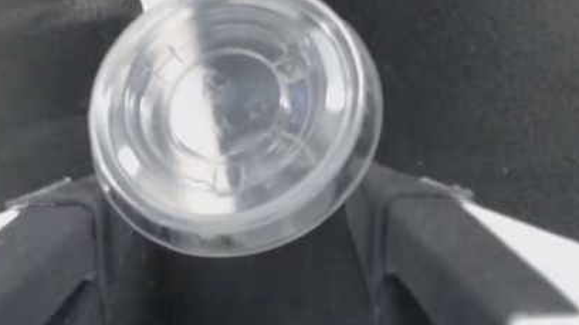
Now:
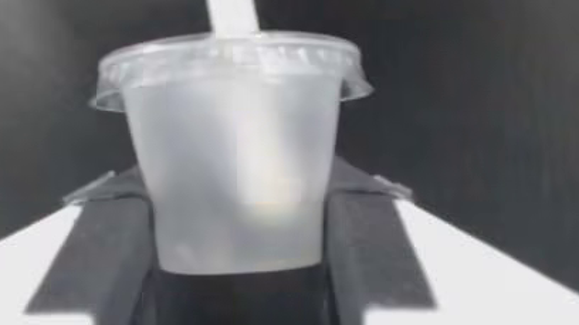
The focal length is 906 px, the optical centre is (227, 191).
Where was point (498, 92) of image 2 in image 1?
[446, 71]
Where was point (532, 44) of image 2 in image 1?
[478, 17]
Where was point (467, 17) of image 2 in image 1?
out of view
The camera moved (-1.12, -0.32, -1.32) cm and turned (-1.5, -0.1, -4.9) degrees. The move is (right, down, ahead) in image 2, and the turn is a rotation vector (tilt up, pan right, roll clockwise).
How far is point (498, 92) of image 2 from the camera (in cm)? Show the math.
Same point in image 1: (446, 71)
Lens distortion: small
Corrected for the turn = (446, 71) rotated by (1.5, 0.1, 4.9) degrees = (459, 66)
Shift in x = 459 - 498 = -39 px
Pixels from centre = 459 - 227 = 232 px
Depth = (focal length × move right - pixels from centre × move ahead) / shift = (906 × (-1.12) - 232 × (-1.32)) / (-39) = (-1014.72 - (-306.24)) / (-39) = -708.48 / (-39) = 18.2 cm
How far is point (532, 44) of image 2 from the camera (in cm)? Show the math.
Same point in image 1: (478, 17)
Lens distortion: small
Corrected for the turn = (478, 17) rotated by (1.5, 0.1, 4.9) degrees = (496, 15)
Shift in x = 496 - 532 = -36 px
Pixels from centre = 496 - 227 = 269 px
Depth = (focal length × move right - pixels from centre × move ahead) / shift = (906 × (-1.12) - 269 × (-1.32)) / (-36) = (-1014.72 - (-355.08)) / (-36) = -659.64 / (-36) = 18.3 cm
